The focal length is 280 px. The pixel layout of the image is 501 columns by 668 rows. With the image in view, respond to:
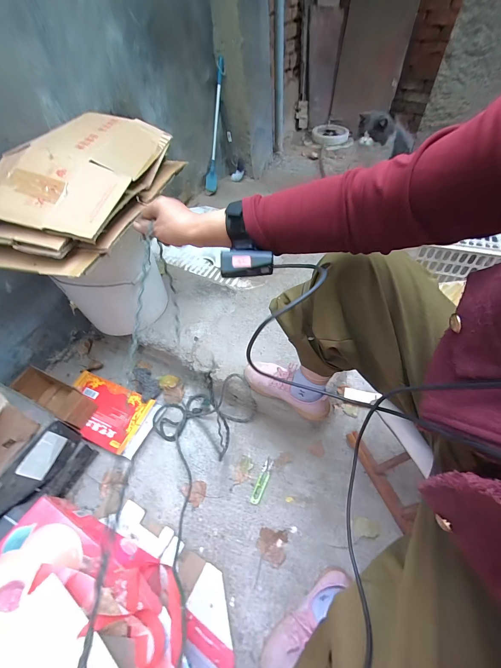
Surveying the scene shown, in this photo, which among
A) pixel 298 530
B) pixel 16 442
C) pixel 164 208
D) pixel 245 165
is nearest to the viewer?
pixel 164 208

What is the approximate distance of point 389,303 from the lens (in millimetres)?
411

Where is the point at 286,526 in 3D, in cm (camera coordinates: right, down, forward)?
(8.9, 47.6, 69.7)

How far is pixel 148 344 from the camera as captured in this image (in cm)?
92.0

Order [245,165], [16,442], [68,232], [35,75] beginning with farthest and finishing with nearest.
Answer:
[245,165] > [35,75] > [16,442] > [68,232]

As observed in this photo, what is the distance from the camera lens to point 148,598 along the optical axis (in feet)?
1.65

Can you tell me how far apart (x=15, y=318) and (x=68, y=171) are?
0.57 m

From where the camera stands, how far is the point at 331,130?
207.8cm

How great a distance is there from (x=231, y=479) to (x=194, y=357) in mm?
359

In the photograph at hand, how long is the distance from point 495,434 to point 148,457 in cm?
81.8

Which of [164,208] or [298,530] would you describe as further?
[298,530]

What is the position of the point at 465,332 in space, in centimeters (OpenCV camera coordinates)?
(18.1, -0.1, 23.7)

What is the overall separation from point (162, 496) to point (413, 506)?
62.6 cm

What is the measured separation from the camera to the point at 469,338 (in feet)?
0.77

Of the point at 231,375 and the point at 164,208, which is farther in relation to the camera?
the point at 231,375

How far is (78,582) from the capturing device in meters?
0.48

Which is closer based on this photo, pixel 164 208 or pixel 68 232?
pixel 164 208

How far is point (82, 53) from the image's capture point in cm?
86.0

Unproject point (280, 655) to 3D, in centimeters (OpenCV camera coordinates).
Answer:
(5.6, 61.2, 53.6)

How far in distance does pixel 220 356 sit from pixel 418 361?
54.9 centimetres

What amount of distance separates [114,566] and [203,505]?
0.25m

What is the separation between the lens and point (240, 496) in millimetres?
741

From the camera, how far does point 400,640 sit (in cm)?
28.4
